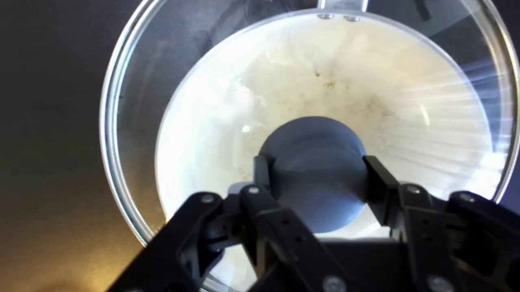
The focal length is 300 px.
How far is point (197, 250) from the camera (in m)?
0.098
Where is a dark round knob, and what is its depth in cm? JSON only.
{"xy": [319, 174], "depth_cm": 14.5}
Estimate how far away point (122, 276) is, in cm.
8.0
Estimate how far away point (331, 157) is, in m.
0.146
